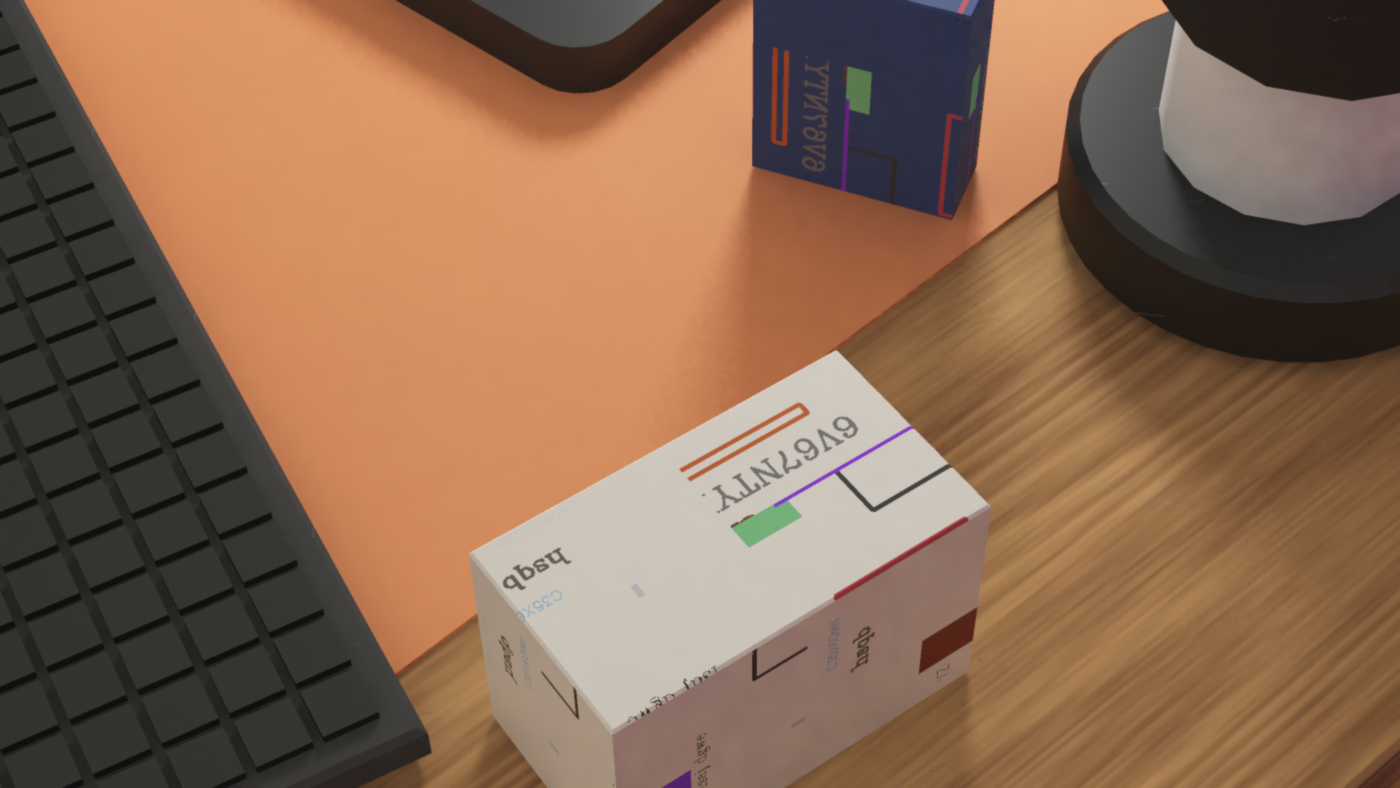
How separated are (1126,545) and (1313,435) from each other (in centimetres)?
7.3

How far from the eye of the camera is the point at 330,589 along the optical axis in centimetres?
64.9

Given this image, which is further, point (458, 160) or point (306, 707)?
point (458, 160)

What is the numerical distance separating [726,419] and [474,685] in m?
0.109

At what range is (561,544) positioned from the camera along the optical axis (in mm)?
582

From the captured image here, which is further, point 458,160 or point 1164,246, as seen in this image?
point 458,160

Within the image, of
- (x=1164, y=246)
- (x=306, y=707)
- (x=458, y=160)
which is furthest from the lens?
(x=458, y=160)

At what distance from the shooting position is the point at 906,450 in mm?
600

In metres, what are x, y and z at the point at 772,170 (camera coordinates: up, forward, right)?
(0.074, 0.771, 0.024)

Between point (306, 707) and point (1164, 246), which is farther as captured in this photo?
point (1164, 246)

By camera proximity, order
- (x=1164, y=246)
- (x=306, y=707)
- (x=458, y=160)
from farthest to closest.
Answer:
1. (x=458, y=160)
2. (x=1164, y=246)
3. (x=306, y=707)

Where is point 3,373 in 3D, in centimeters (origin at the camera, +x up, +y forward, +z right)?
(0.6, 69.8, -20.8)

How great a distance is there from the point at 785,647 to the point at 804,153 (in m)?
0.235

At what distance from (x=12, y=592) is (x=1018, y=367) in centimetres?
30.4

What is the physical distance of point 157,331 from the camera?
70.8 centimetres

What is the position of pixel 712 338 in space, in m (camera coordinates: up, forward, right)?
(0.017, 0.726, 0.004)

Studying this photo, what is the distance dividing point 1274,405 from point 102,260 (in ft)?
1.194

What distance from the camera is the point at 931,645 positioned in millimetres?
621

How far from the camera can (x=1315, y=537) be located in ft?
2.217

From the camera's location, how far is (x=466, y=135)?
2.576 ft

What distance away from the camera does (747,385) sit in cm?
71.3

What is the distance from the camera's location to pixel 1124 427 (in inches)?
27.67

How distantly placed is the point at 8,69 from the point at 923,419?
33.1 cm
